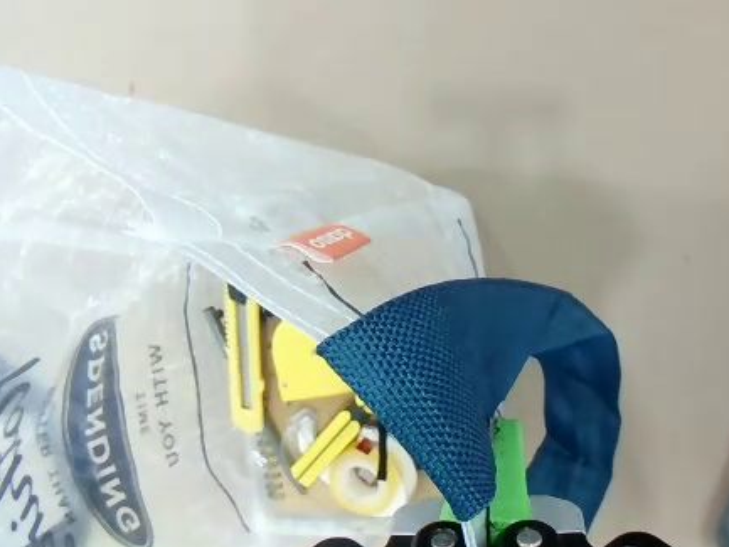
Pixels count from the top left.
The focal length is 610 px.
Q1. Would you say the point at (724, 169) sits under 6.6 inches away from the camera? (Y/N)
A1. N

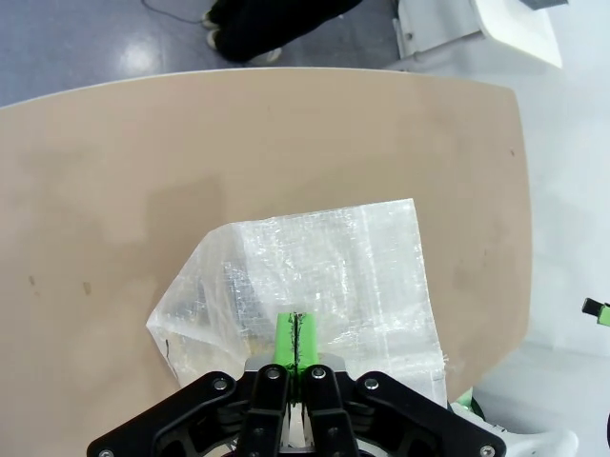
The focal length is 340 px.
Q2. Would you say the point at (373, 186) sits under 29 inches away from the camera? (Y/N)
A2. Y

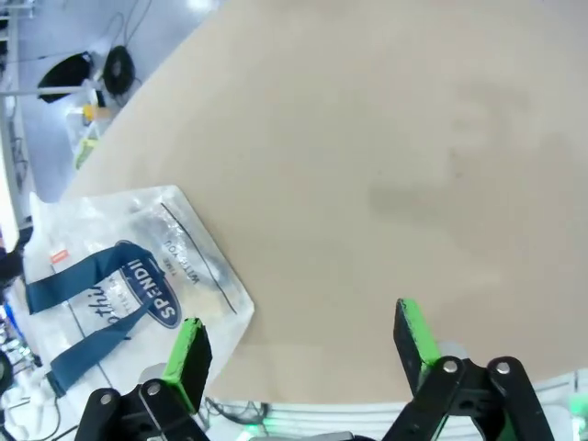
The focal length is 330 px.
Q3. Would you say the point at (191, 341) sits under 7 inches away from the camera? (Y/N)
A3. Y

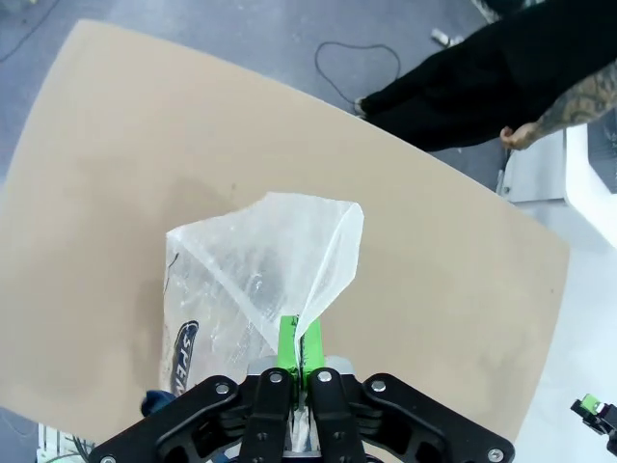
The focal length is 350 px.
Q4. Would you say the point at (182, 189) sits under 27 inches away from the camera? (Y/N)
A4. Y

